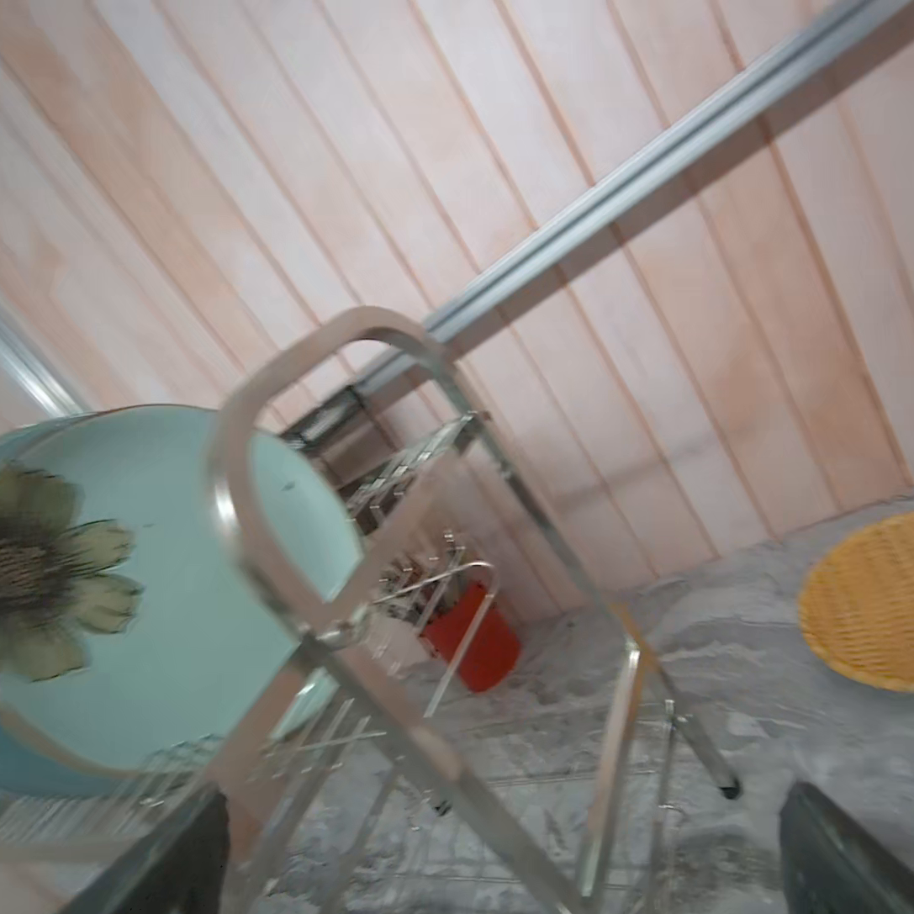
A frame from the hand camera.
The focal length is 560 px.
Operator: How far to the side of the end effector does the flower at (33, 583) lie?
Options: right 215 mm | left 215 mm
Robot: left 215 mm
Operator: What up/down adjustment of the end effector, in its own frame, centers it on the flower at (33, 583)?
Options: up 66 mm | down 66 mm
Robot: down 66 mm
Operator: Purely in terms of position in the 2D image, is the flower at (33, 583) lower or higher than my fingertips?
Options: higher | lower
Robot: higher
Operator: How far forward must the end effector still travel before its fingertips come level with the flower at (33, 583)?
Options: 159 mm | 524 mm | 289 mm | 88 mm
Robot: 159 mm
